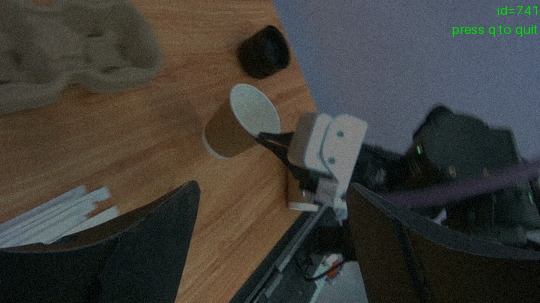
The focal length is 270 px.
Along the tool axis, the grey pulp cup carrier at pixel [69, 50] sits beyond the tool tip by 176 millimeters.
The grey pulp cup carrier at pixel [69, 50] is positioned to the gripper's left.
